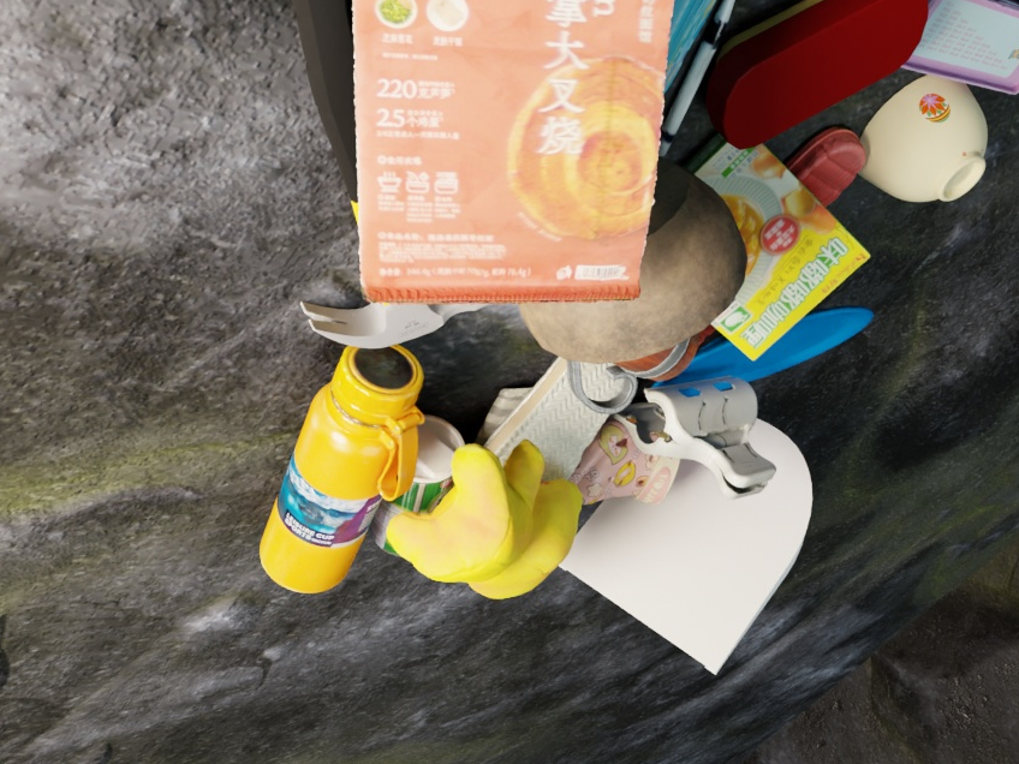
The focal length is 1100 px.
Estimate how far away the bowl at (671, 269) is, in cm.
75.2
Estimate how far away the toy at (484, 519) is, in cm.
91.0
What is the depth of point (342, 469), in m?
0.804
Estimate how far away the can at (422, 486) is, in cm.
92.7
